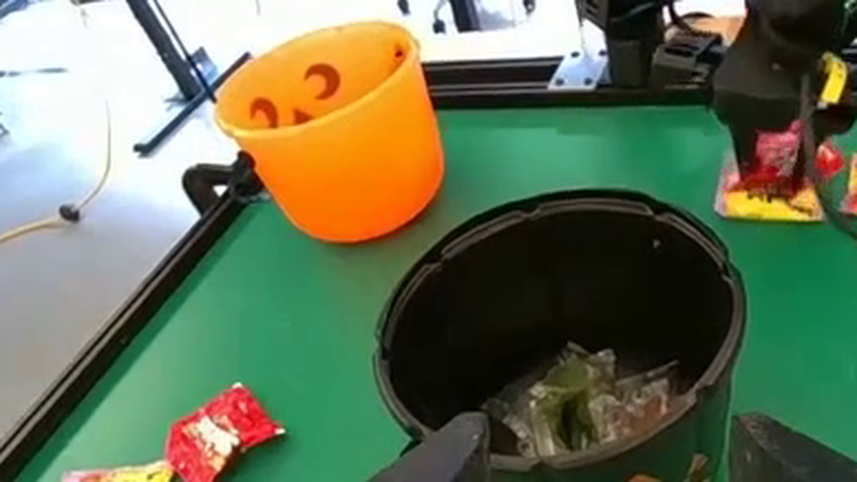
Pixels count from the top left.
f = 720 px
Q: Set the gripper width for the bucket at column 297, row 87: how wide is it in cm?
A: 14.9 centimeters.
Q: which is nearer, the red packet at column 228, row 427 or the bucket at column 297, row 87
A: The red packet.
